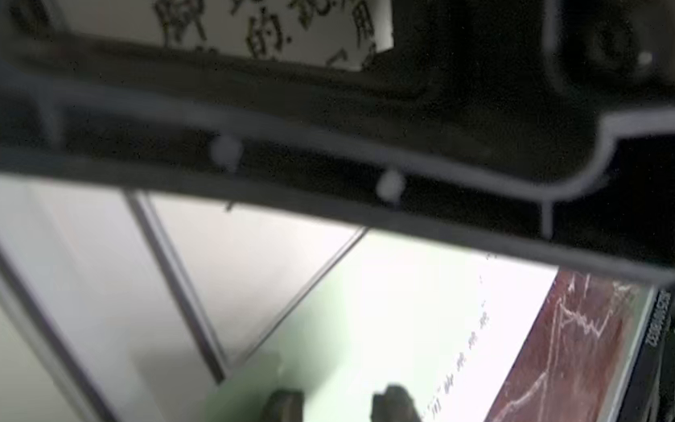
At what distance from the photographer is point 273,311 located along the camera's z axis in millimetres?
98

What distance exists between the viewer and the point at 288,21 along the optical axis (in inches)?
3.39

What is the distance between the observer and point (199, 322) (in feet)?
0.285

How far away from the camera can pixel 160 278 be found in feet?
0.262

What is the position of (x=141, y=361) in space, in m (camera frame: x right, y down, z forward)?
(-0.027, 0.019, 0.081)

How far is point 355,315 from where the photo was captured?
0.117 m

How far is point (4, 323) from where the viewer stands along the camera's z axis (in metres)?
0.066

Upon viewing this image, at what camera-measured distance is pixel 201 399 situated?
90mm

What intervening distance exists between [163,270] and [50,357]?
0.054ft

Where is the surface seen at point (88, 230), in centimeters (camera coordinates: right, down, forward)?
(-3.2, 0.2, 7.0)

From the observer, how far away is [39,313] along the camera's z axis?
0.224ft

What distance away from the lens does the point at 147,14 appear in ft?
0.221

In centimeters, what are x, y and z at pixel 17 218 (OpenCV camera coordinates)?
(-3.7, 0.0, 6.3)

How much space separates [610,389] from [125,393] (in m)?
0.281

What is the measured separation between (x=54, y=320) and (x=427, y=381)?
0.099 m

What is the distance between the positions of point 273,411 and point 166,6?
2.38 inches
